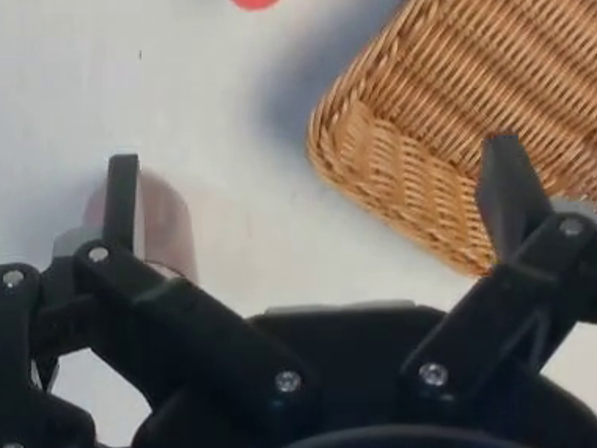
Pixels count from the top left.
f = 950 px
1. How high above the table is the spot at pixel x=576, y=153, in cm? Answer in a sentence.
Relative to the table, the height of the spot at pixel x=576, y=153 is 1.7 cm.
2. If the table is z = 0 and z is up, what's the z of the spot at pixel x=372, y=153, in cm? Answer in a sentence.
Measured up from the table, the spot at pixel x=372, y=153 is at 4.0 cm.
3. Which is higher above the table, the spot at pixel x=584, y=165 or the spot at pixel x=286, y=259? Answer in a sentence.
Of the spot at pixel x=584, y=165 and the spot at pixel x=286, y=259, the spot at pixel x=584, y=165 is higher.
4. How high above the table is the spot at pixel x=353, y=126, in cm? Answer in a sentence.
Measured up from the table, the spot at pixel x=353, y=126 is at 3.5 cm.
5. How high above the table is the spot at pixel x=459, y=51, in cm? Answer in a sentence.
Measured up from the table, the spot at pixel x=459, y=51 is at 1.5 cm.
